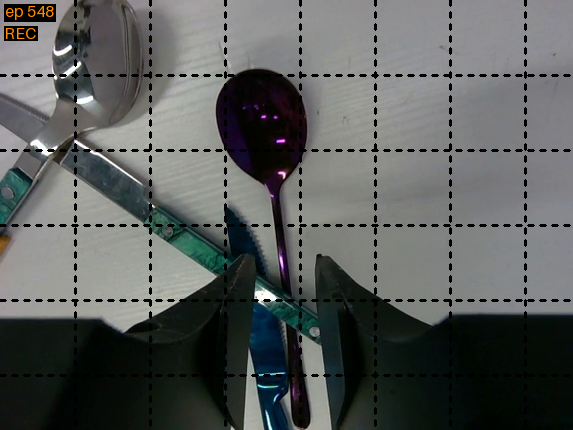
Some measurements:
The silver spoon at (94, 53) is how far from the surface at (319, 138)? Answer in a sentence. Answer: The direct distance between the surface at (319, 138) and the silver spoon at (94, 53) works out to 3.9 in.
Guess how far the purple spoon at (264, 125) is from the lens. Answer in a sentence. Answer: Looking through the camera, the purple spoon at (264, 125) is about 5.7 in away.
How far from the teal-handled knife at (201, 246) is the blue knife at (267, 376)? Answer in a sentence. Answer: The Euclidean distance from the blue knife at (267, 376) to the teal-handled knife at (201, 246) measures 3.6 in.
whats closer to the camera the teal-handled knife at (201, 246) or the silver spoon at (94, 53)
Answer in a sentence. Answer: Of the teal-handled knife at (201, 246) and the silver spoon at (94, 53), the one in front from the camera's view is the silver spoon.
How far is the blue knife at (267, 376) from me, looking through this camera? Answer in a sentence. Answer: The blue knife at (267, 376) appears at a camera distance of 8.1 in.
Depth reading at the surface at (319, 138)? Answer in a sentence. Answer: The camera is separated from the surface at (319, 138) by 6.6 in.
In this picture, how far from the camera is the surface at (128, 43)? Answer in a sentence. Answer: Looking through the camera, the surface at (128, 43) is about 5.3 in away.
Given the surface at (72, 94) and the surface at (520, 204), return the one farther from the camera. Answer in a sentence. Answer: Comparing how far the surface at (72, 94) and the surface at (520, 204) are from the camera, the farther is the surface at (520, 204).
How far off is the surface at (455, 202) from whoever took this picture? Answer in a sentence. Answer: From the lens, the surface at (455, 202) is about 6.8 in away.
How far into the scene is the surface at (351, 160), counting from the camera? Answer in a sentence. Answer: From the lens, the surface at (351, 160) is about 6.7 in away.
